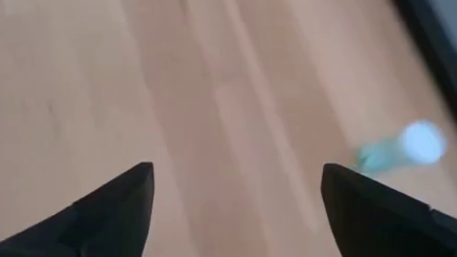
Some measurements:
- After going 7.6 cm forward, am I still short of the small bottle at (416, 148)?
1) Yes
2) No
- 1) Yes
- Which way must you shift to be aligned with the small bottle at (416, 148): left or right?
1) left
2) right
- 2) right
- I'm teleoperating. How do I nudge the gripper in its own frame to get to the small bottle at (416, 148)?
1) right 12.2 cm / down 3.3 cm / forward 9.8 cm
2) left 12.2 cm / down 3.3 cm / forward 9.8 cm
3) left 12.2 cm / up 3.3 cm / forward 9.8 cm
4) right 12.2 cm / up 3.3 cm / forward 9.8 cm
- 1) right 12.2 cm / down 3.3 cm / forward 9.8 cm
